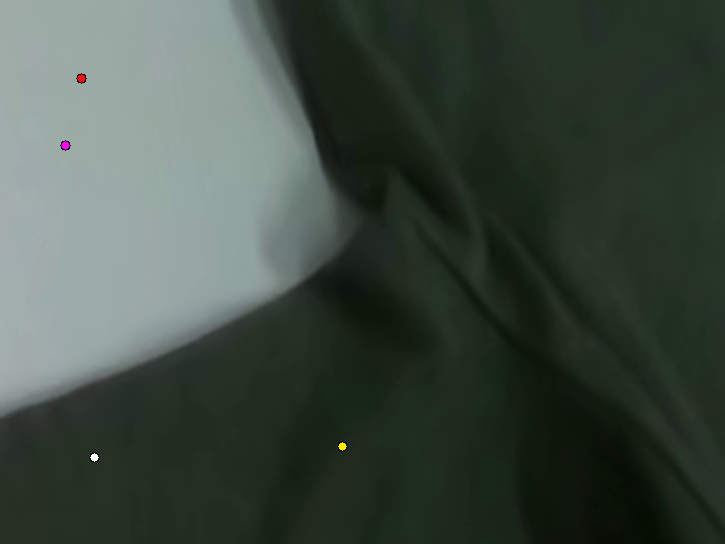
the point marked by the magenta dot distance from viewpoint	24.4 cm
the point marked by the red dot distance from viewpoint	25.2 cm
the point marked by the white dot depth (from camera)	21.9 cm
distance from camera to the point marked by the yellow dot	24.2 cm
